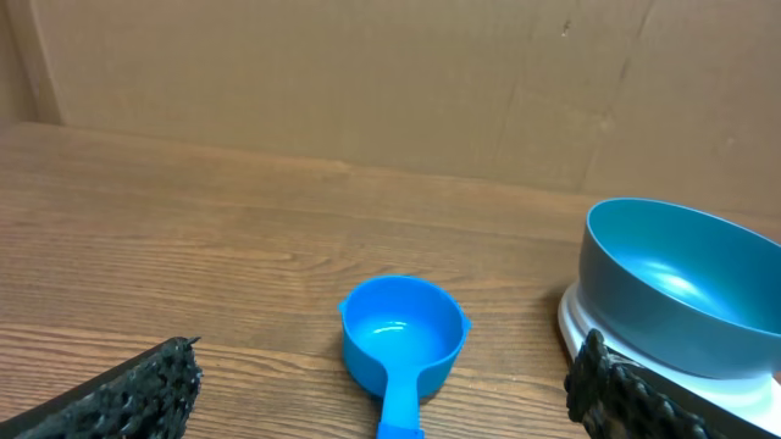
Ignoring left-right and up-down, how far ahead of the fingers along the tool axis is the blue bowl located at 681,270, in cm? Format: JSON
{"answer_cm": 23.3}
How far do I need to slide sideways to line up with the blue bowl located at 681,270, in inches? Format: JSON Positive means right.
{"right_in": 10.5}
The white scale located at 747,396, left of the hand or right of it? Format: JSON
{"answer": "right"}
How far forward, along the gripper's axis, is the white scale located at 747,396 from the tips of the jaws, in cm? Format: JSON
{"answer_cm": 11.8}
